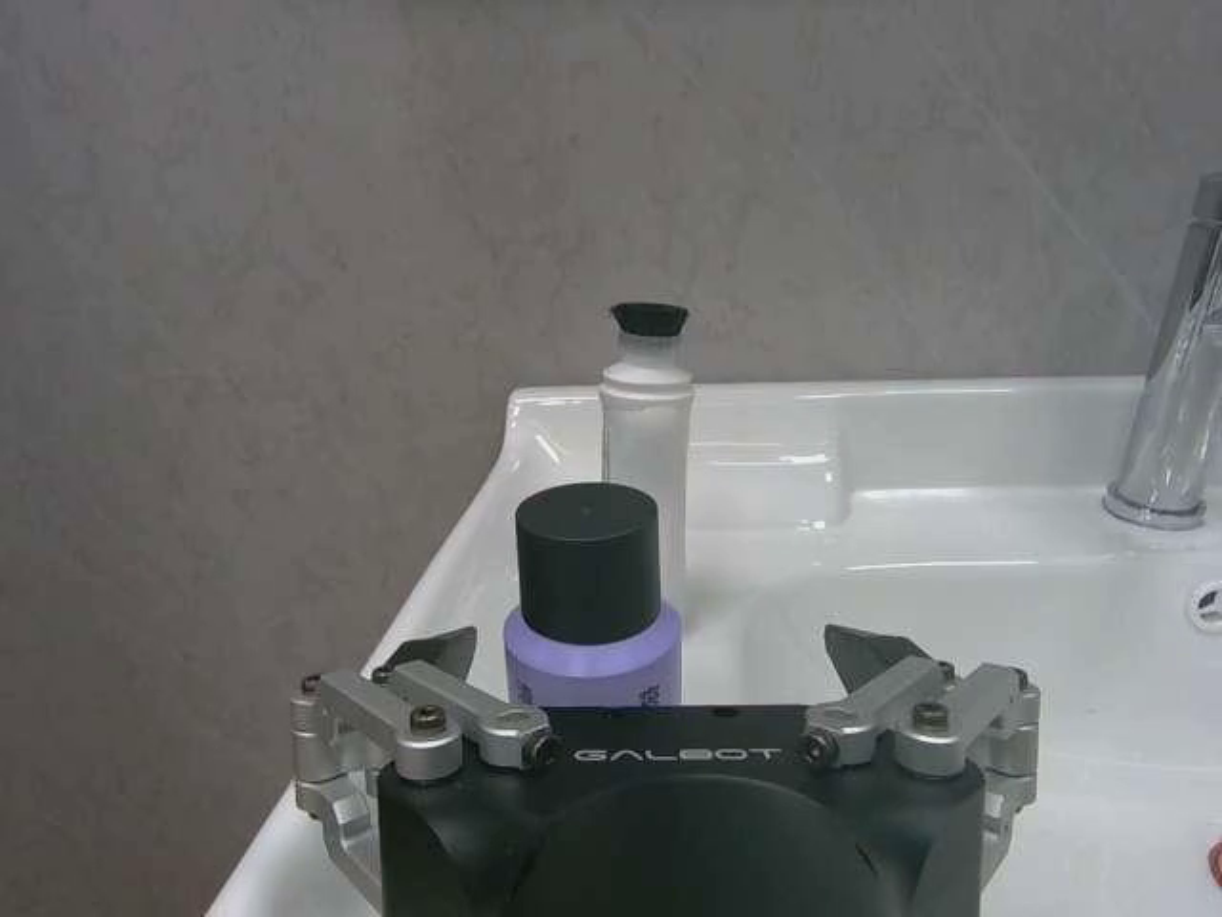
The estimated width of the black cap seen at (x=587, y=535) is three centimetres.
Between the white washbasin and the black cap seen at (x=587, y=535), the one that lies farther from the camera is the white washbasin.
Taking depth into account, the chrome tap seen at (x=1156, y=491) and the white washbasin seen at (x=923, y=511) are thirteen centimetres apart.
